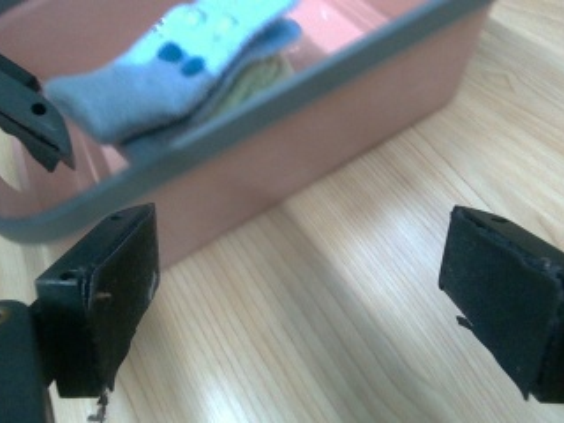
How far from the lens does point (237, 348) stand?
0.189 m

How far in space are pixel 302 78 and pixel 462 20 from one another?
0.082m

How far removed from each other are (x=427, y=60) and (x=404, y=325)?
12.6 cm

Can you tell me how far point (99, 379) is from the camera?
62 millimetres

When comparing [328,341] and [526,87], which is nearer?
[328,341]

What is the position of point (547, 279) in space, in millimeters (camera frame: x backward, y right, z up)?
(-66, 44, -11)

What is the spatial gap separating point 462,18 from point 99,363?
185 millimetres

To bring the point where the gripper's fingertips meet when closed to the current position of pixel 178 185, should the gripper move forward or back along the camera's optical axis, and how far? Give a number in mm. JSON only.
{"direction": "forward", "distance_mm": 47}

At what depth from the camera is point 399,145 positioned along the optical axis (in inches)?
9.09

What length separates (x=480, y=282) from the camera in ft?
0.274

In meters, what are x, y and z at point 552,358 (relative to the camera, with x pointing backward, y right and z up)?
(-0.066, 0.045, -0.025)

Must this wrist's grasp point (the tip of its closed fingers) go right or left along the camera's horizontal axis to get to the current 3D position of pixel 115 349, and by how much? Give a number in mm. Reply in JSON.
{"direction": "left", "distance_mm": 33}

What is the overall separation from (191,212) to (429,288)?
120 mm

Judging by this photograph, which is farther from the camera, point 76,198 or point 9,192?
point 9,192

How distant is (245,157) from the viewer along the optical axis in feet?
0.557

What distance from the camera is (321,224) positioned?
21.3cm

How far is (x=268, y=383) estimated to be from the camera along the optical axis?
0.179 metres

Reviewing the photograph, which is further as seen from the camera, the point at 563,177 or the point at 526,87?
the point at 526,87

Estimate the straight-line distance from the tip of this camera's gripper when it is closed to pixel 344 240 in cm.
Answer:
9.9

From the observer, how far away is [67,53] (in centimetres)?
26.6

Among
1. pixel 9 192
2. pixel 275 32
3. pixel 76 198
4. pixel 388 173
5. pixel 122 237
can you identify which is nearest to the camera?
pixel 122 237

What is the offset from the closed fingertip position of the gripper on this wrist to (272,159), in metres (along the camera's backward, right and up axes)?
(-0.069, -0.008, 0.031)

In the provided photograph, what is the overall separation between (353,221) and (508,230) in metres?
0.131

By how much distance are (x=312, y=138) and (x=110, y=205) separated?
97 mm

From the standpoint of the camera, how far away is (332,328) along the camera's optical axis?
7.34 inches

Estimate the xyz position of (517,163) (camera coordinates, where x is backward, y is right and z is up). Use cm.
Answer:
(-21.4, 12.8, 2.6)

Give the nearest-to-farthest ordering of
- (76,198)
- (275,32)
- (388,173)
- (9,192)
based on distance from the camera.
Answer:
(76,198) < (9,192) < (275,32) < (388,173)
